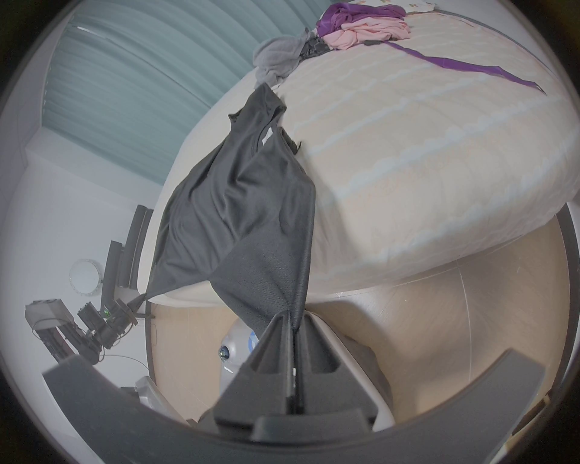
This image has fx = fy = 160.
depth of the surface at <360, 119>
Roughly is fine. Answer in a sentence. The surface at <360, 119> is at a depth of 16 centimeters.
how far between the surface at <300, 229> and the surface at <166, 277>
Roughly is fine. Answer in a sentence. Going straight from the surface at <300, 229> to the surface at <166, 277> covers 40 centimeters.
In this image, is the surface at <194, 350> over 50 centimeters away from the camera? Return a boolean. True
